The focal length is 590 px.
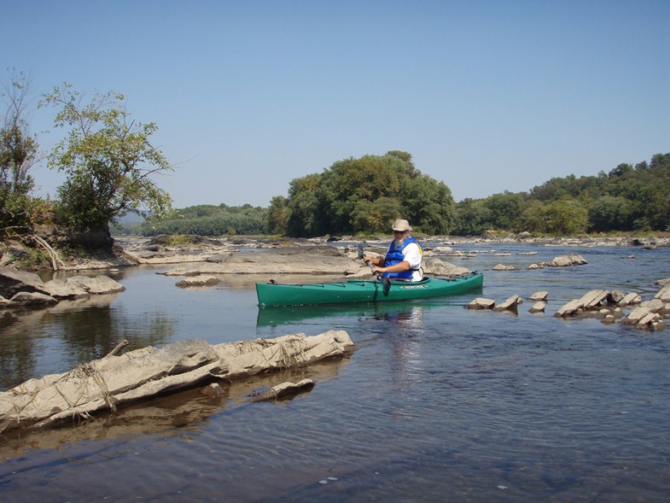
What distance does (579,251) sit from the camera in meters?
35.8

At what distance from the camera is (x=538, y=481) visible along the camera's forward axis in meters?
4.16

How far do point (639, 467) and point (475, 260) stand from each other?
79.9 feet

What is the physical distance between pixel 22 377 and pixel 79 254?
17.6 m

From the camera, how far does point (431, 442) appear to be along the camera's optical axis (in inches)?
192

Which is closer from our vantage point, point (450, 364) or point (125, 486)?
point (125, 486)

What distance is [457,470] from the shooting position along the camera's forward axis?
4.32 m

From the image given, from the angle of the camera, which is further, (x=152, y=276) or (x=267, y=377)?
(x=152, y=276)

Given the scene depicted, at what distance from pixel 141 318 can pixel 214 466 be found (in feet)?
23.5

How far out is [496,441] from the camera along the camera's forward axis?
4.93m

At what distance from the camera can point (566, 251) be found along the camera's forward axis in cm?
3616

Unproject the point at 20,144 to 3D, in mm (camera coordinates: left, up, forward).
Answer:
(10925, 3701, 20609)

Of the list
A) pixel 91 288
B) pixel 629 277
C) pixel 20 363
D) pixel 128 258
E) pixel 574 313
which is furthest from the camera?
pixel 128 258

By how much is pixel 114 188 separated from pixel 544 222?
182 ft

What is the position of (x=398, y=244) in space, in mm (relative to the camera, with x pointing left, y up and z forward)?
(-1375, 149, 12938)

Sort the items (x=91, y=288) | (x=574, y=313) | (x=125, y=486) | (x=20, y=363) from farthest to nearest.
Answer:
1. (x=91, y=288)
2. (x=574, y=313)
3. (x=20, y=363)
4. (x=125, y=486)

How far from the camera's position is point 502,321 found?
1080 cm

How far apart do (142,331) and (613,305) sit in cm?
932

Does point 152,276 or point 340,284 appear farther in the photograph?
point 152,276

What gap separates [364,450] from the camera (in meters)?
4.73

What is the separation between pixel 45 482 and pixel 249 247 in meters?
42.0

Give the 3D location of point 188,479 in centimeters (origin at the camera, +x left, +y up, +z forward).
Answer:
(104, -161, 419)

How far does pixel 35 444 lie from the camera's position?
484 cm
